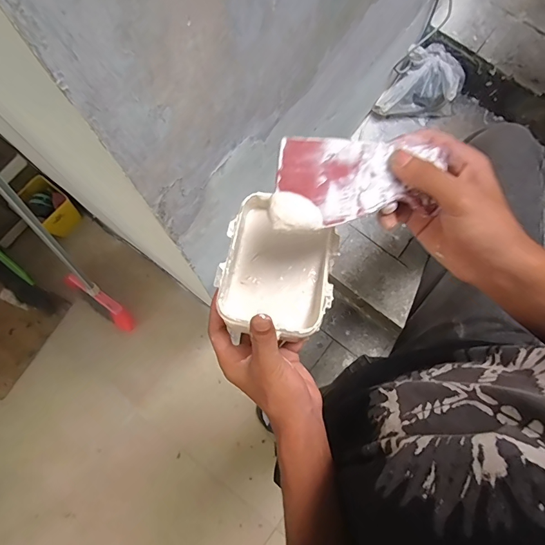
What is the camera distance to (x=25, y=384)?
1.369 m

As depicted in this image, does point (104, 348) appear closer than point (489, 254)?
No

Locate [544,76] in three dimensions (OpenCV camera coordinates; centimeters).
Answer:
(64.7, -46.7, 92.2)

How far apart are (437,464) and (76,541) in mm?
1462

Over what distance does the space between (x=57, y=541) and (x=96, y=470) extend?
0.230 m

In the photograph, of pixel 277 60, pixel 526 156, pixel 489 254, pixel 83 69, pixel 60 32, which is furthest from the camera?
pixel 526 156

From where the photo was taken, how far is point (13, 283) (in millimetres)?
1420

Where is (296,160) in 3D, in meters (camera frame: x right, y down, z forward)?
(0.019, -0.088, 0.303)

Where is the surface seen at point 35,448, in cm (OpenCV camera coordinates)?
(-79.1, 58.7, 129.4)

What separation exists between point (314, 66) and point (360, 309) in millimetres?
832

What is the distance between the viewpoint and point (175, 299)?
1503 millimetres

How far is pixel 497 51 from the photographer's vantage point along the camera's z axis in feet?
3.058

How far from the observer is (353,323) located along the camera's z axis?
3.993 ft

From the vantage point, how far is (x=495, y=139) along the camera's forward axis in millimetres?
509

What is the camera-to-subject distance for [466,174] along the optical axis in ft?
0.946

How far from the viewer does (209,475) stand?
127.4 centimetres

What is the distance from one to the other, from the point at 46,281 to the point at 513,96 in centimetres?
154.1

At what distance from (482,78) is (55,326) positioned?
1.559m

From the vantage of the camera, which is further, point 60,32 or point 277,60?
point 277,60

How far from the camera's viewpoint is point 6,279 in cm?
142.1

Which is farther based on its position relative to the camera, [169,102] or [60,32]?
[169,102]

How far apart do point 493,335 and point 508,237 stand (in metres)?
0.237

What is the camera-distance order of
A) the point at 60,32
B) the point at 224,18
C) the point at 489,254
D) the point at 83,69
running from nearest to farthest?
the point at 60,32 → the point at 83,69 → the point at 489,254 → the point at 224,18
